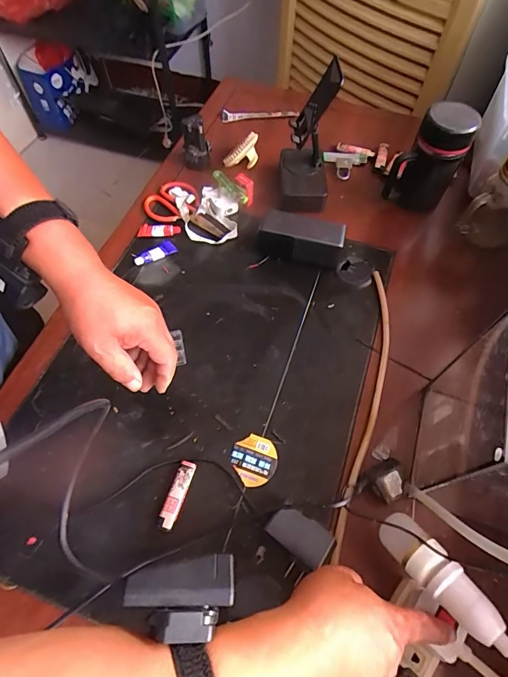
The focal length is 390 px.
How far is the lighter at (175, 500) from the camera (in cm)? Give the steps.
Edges: (189, 462), (162, 530)
Actual span across the view ≈ 8.4 cm
Apparent span = √((189 − 162)² + (530 − 462)²) = 73 px
Distance from the camera = focal length × actual span / apparent span = 390 × 8.4 / 73 = 44.9 cm
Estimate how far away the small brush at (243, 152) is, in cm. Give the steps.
Edges: (224, 167), (257, 134)
Actual span across the view ≈ 8.6 cm
Apparent span = √((257 − 224)² + (167 − 134)²) = 47 px
Distance from the camera = focal length × actual span / apparent span = 390 × 8.6 / 47 = 71.4 cm
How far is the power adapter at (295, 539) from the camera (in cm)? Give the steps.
Edges: (275, 512), (326, 557)
Actual span across the view ≈ 7.4 cm
Apparent span = √((326 − 275)² + (557 − 512)²) = 68 px
Distance from the camera = focal length × actual span / apparent span = 390 × 7.4 / 68 = 42.4 cm
